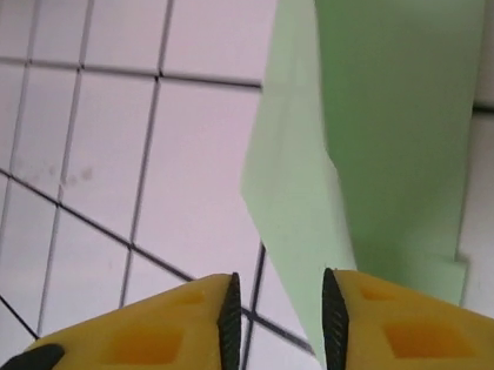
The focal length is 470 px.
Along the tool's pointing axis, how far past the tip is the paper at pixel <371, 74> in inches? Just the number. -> 3.9
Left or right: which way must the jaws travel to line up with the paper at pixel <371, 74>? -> right
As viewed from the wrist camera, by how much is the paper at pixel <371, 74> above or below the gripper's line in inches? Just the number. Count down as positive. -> -0.4
